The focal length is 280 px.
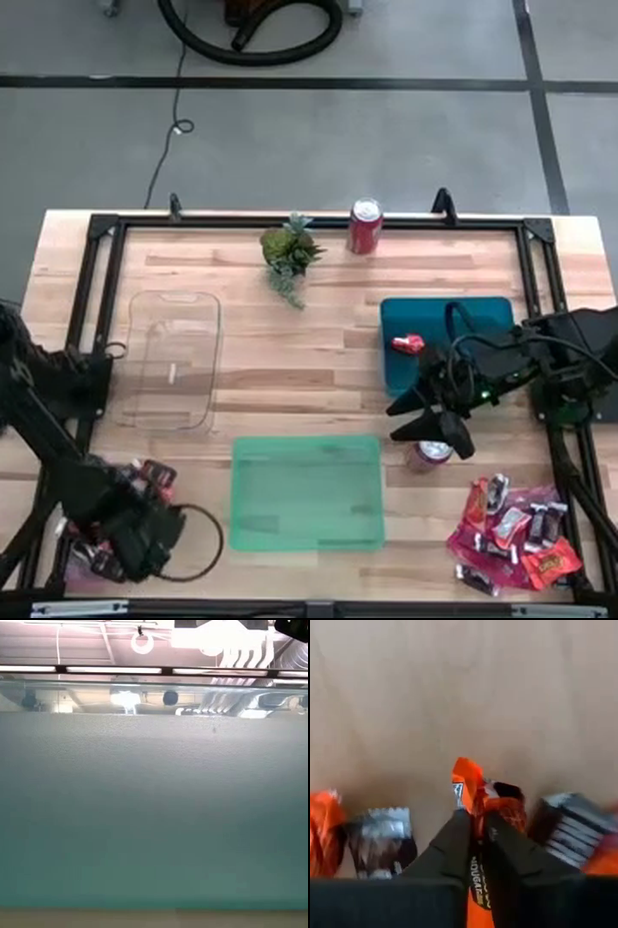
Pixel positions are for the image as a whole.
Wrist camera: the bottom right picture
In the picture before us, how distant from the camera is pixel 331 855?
108mm

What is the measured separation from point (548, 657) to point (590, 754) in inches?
1.94

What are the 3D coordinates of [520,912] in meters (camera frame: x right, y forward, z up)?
(0.013, 0.065, -0.033)

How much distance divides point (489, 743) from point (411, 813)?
0.159 feet

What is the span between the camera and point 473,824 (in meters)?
0.10

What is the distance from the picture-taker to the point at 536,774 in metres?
0.13

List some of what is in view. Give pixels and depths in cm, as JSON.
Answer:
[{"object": "dark bar", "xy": [574, 825], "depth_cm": 12.8}, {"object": "dark-and-silver sweet", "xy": [379, 840], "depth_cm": 11.4}, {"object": "bright orange packet", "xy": [469, 783], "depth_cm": 10.0}]

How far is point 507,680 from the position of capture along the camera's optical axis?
119 millimetres

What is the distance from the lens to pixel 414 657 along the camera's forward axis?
11.1cm

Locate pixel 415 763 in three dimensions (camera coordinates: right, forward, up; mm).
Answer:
(-22, 123, 5)

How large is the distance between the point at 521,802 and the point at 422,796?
4.6 centimetres

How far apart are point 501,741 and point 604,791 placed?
6.0 cm

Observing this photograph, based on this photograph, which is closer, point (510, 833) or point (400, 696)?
point (510, 833)

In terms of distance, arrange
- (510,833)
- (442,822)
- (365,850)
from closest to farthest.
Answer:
(510,833) < (365,850) < (442,822)

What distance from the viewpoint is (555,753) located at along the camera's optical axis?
0.13 metres

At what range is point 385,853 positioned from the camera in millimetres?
114

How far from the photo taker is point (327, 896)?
0.110 feet

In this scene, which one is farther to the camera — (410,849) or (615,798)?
(615,798)
